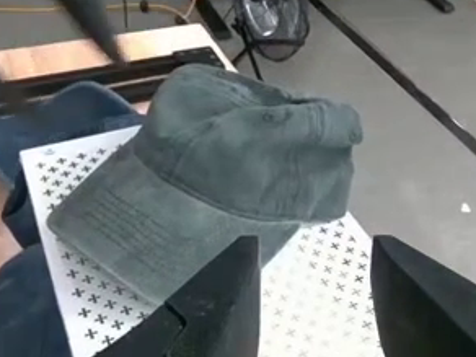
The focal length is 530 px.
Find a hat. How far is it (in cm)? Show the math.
Location: (232, 170)
Edge pixels: (132, 289), (298, 96)
Size in the image = √((298 − 132)² + (289 − 96)²) = 255 px
True size ≈ 17.6 cm
Depth = focal length × true size ÷ size in the image = 530 × 17.6 ÷ 255 = 36.6 cm
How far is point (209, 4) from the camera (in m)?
2.639
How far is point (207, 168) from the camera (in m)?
0.359
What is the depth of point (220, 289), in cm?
7.8
